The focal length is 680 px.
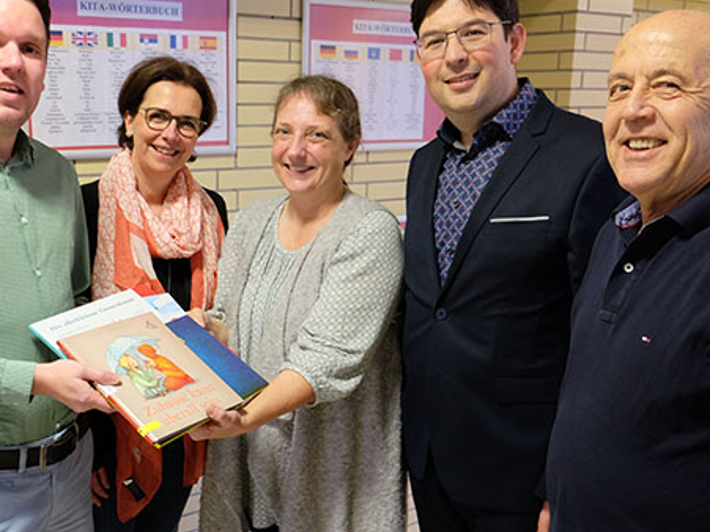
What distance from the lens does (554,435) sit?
56.9 inches

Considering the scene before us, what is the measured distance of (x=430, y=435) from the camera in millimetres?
1873

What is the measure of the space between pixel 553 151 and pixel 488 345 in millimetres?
507

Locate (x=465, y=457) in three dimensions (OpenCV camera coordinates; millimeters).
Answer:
(288, 501, 1820)

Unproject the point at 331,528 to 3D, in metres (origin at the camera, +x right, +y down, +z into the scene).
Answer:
(-0.07, 0.74, 1.94)

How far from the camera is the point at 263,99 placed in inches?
119

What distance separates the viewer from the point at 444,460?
1855mm

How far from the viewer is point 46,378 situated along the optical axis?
4.94 ft

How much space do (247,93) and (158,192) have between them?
3.21ft

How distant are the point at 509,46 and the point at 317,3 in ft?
4.82

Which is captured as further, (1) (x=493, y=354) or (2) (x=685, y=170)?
(1) (x=493, y=354)

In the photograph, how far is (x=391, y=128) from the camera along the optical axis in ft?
11.3

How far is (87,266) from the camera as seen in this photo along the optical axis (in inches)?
75.1

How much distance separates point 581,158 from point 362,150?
1.70 metres

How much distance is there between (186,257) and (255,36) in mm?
1292

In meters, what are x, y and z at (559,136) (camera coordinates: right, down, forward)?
(0.51, -0.33, 1.74)

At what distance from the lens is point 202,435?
1710 mm

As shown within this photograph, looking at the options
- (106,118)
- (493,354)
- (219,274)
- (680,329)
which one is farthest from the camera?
(106,118)

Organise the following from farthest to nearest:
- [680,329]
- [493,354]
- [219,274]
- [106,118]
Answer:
[106,118], [219,274], [493,354], [680,329]

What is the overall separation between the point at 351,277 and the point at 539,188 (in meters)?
0.52

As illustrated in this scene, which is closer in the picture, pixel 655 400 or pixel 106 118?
pixel 655 400

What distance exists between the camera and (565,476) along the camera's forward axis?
1.39 meters

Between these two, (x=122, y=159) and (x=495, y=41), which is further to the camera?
(x=122, y=159)
